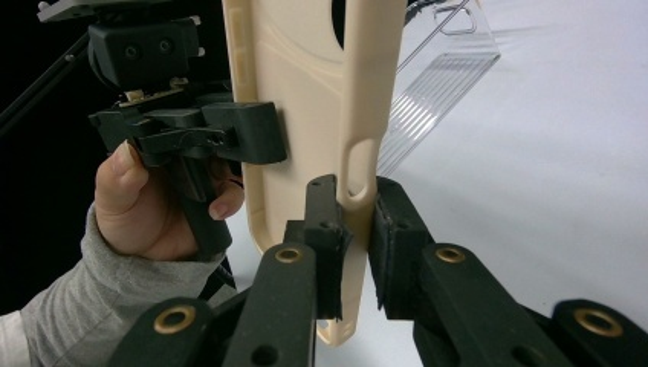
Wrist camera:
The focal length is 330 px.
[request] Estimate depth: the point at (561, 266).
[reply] 7.0in
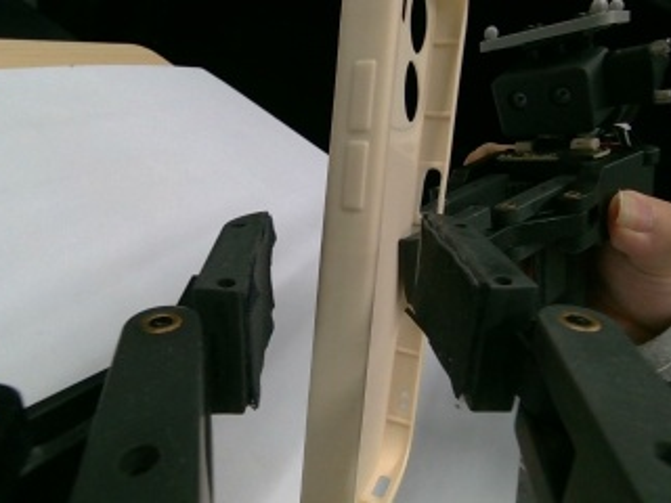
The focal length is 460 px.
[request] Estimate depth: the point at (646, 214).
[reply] 6.8in
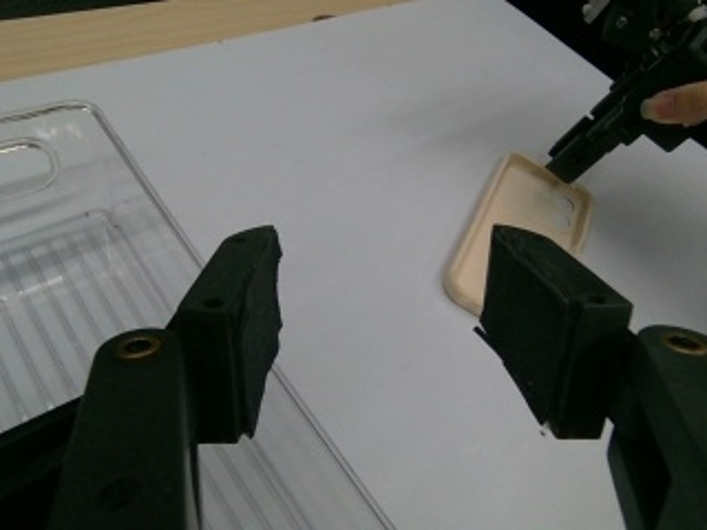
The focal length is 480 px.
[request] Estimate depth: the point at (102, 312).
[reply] 9.4in
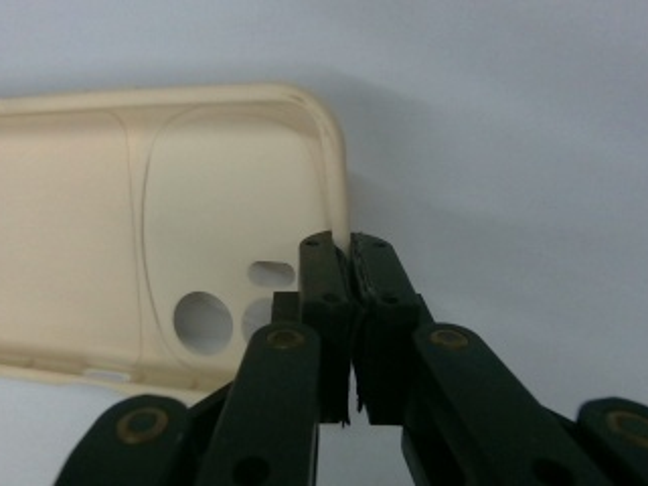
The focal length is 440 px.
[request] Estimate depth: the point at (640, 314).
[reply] 4.9in
